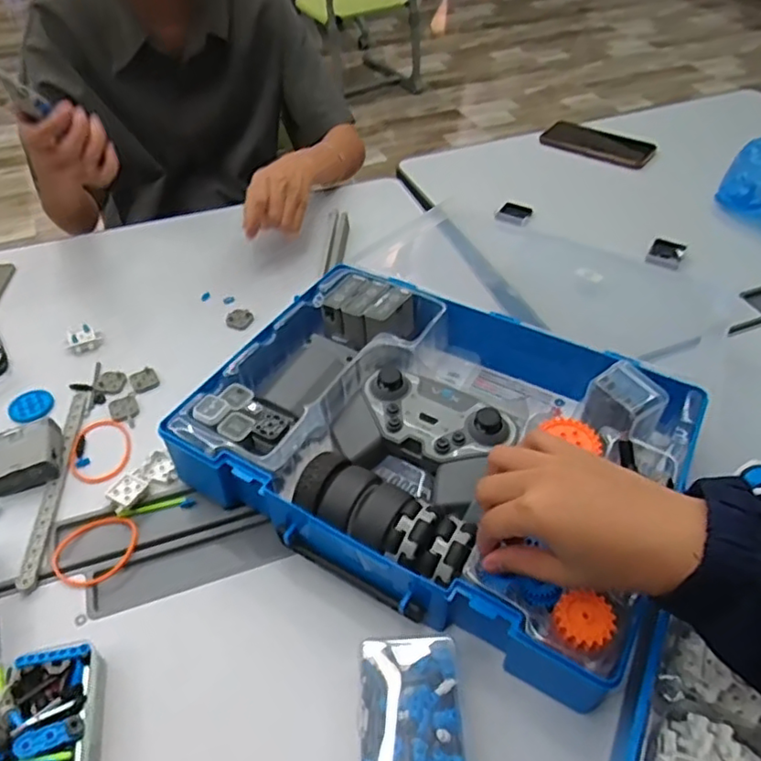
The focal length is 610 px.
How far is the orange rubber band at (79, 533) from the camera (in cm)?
47.9
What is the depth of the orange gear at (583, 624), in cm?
36.9
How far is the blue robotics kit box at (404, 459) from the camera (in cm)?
50.6
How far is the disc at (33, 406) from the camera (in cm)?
58.3
